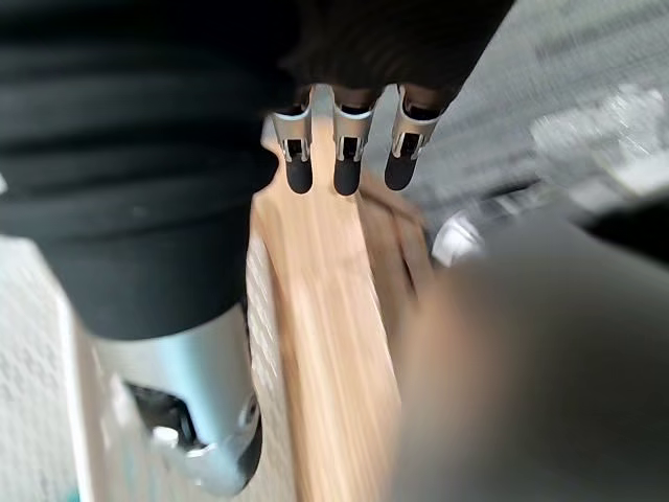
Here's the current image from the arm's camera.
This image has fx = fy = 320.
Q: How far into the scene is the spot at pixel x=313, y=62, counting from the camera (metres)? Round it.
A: 0.06m.
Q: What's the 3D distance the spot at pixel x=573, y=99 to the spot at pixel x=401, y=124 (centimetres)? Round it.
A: 58cm.
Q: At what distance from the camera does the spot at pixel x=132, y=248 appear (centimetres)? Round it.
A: 6cm.
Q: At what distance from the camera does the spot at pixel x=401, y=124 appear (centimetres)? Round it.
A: 13cm.
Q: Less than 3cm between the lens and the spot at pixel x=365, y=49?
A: No.
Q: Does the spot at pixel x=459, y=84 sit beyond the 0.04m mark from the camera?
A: Yes.
